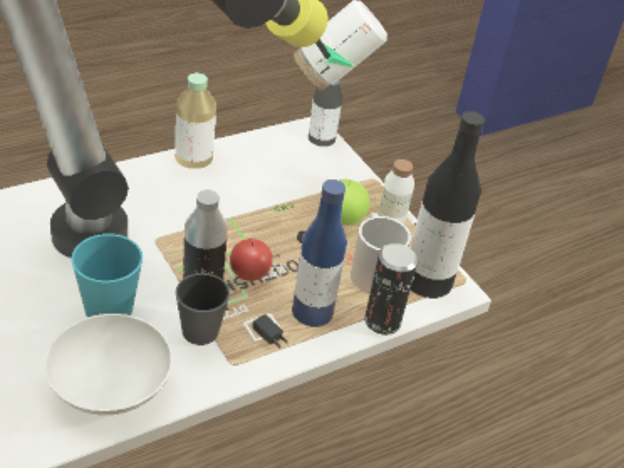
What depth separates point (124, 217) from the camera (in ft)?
4.573

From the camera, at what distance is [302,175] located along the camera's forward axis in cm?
157.4

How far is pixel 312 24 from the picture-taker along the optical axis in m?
1.266

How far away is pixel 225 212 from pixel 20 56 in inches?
17.54

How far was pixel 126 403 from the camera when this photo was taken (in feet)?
3.886

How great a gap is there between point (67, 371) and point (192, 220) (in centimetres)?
24.9

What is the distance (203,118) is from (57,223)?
28.5cm

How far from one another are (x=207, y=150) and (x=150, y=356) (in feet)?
1.402

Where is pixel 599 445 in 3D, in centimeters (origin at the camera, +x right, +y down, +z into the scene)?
(65.9, 48.3, 214.6)

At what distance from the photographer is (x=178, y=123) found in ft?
4.941

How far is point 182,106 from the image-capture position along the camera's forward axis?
1.484 m

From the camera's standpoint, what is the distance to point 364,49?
4.577 feet

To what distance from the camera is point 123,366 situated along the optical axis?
1.229 m

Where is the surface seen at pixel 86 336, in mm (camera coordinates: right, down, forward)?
(-293, 132, 1234)
